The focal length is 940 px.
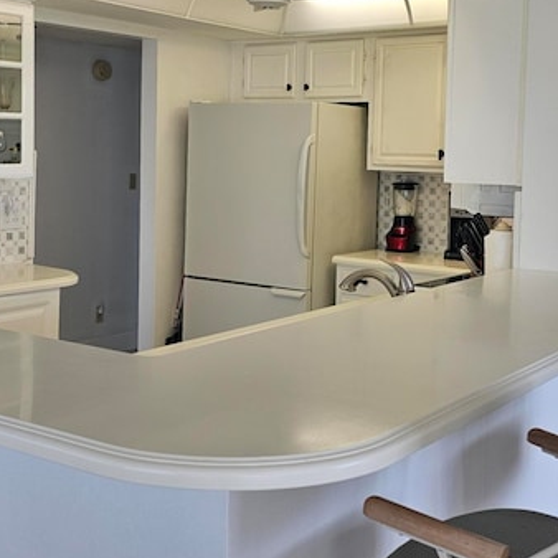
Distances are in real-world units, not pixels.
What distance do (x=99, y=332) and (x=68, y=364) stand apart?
4.60m

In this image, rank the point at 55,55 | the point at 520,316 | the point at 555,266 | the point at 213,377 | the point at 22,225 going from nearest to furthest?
the point at 213,377
the point at 520,316
the point at 555,266
the point at 22,225
the point at 55,55

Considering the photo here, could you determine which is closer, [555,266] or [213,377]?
[213,377]

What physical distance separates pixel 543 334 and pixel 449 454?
34cm

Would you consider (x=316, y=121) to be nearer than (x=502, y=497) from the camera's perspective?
No

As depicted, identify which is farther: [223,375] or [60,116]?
[60,116]

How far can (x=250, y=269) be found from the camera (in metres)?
4.92

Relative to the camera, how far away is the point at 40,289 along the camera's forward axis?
394cm

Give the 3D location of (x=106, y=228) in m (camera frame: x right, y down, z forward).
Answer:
(-1.15, -0.34, 6.21)

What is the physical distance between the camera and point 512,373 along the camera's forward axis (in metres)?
1.73

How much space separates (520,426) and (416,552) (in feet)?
2.92

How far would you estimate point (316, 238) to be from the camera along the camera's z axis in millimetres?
4791

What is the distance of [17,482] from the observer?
5.52ft

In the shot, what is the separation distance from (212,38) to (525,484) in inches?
136

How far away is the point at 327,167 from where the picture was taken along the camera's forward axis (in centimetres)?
481

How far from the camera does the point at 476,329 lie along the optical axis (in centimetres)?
215

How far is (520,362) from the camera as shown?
1824 mm

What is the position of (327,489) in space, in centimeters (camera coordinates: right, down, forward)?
(8, 37, 169)

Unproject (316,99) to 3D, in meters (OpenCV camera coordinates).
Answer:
(0.20, -0.98, 5.09)

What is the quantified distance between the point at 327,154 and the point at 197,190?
75 cm

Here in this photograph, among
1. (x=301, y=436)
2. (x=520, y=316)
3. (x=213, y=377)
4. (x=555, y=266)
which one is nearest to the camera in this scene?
(x=301, y=436)

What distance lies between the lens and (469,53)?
316 centimetres

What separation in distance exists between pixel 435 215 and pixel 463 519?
341 cm
